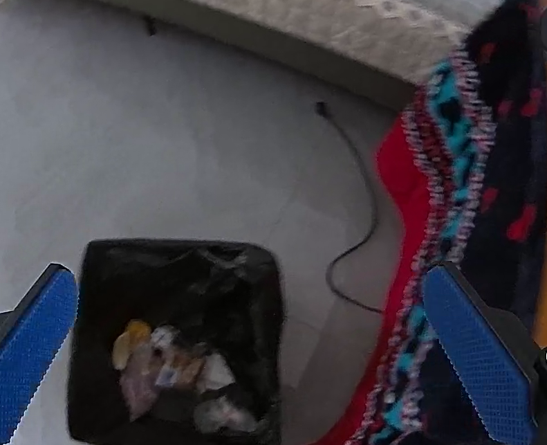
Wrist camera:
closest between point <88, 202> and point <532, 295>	point <532, 295>
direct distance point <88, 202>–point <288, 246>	0.48 m
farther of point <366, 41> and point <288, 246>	point <288, 246>
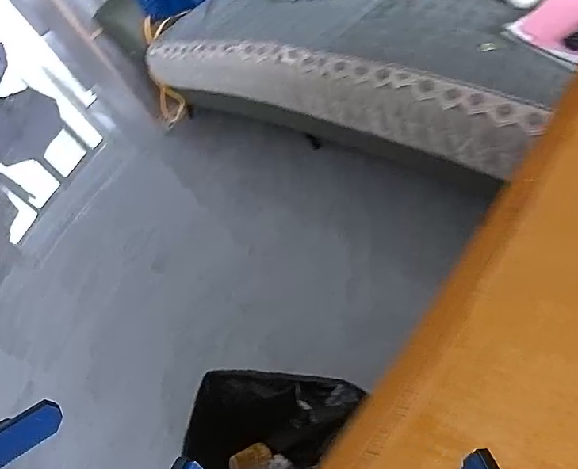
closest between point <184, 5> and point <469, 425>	point <469, 425>
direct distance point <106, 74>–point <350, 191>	1.05 m
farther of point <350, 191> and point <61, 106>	point <61, 106>
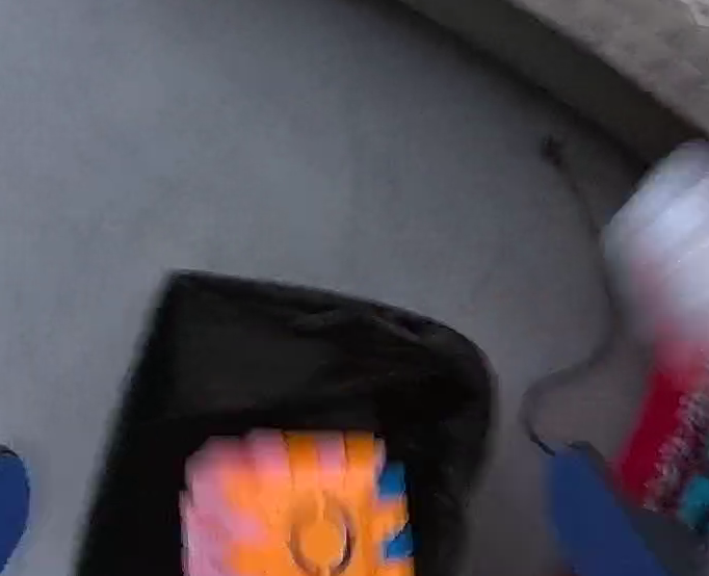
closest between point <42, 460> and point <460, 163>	point <42, 460>
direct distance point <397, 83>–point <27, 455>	0.82 m
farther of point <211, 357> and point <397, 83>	point <397, 83>
